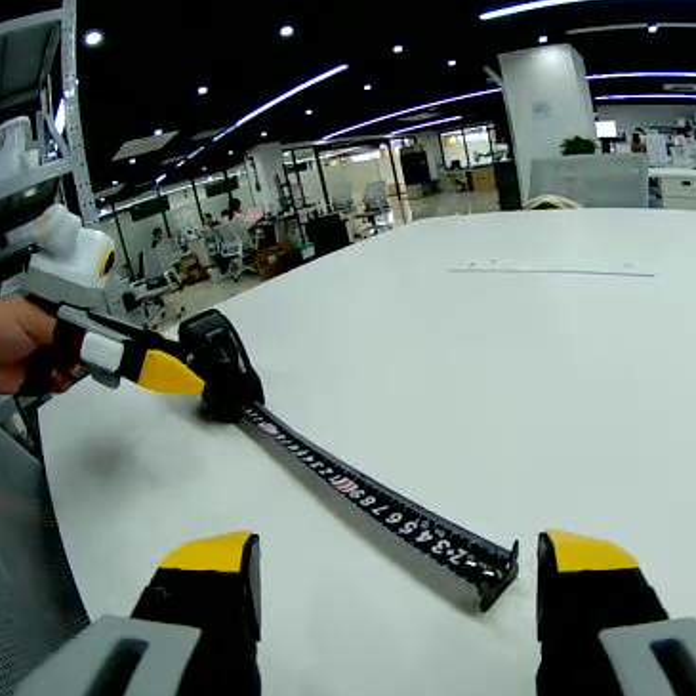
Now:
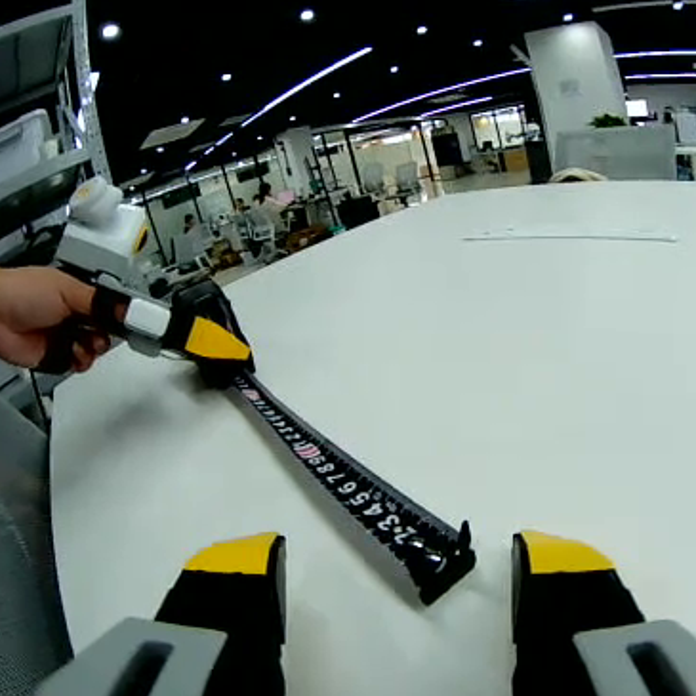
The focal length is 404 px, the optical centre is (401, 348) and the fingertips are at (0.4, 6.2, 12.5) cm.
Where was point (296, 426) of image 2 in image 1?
[326, 460]
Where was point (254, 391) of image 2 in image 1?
[271, 425]
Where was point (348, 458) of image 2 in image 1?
[388, 491]
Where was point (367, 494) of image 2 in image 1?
[414, 523]
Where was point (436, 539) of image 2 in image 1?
[487, 557]
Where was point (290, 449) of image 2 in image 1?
[327, 483]
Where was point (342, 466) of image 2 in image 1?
[384, 498]
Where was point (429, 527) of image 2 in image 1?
[479, 547]
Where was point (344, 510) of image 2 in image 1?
[397, 538]
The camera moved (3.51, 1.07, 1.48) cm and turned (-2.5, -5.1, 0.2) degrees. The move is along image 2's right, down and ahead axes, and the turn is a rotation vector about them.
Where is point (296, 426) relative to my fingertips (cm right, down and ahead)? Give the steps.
In image 1: (326, 460)
Lens distortion: small
With the camera's turn undone = (326, 460) rotated by (2.5, 5.1, -0.2) degrees = (364, 440)
Disparity in x = 364 - 296 = 68 px
Pixels from centre = 364 - 401 = -37 px
Depth = (focal length * move right - pixels from centre * move ahead) / disparity = (404 * 3.51 - (-37) * 1.48) / 68 = (1418.04 - (-54.76)) / 68 = 1472.8 / 68 = 21.7 cm
Right of the camera: about -5.8 cm
Down from the camera: about 4.3 cm
Offset = (right, down, depth) - fingertips = (-5.8, 4.3, 21.7) - (0.4, 6.2, 12.5) = (-6.2, -1.9, 9.2) cm
Between the fingers? no
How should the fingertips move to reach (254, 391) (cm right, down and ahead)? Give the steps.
In image 1: (271, 425)
Lens distortion: small
With the camera's turn undone = (271, 425) rotated by (2.5, 5.1, -0.2) degrees = (311, 406)
Disparity in x = 311 - 254 = 57 px
Pixels from centre = 311 - 401 = -90 px
Depth = (focal length * move right - pixels from centre * move ahead) / disparity = (404 * 3.51 - (-90) * 1.48) / 57 = (1418.04 - (-133.2)) / 57 = 1551.24 / 57 = 27.2 cm
Right of the camera: about -10.4 cm
Down from the camera: about 3.1 cm
Offset = (right, down, depth) - fingertips = (-10.4, 3.1, 27.2) - (0.4, 6.2, 12.5) = (-10.8, -3.1, 14.7) cm
Between the fingers? no
